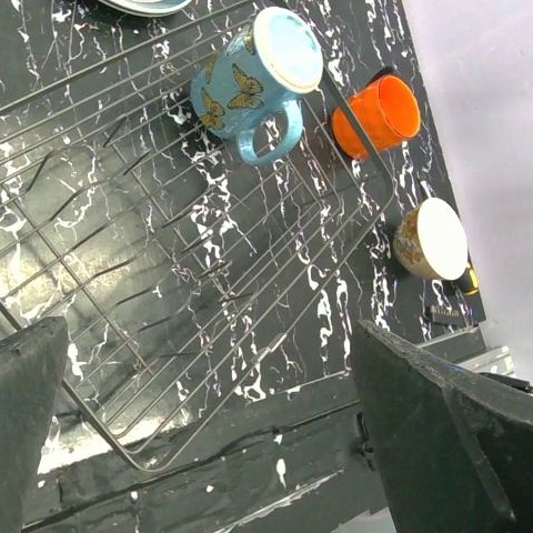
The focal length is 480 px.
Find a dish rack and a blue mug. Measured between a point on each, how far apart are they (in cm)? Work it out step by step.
Dish rack: pixel (110, 224), depth: about 45.4 cm
Blue mug: pixel (257, 77), depth: about 42.9 cm
Offset across the image: about 18.8 cm
Depth offset = 45.4 - 42.9 = 2.5 cm
Total distance = sqrt(offset across the image^2 + depth offset^2) = sqrt(18.8^2 + 2.5^2) = 19.0 cm
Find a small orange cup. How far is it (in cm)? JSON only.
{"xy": [384, 106], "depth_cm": 65.7}
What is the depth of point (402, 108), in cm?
64.9
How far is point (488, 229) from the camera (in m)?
0.80
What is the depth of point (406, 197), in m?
0.74
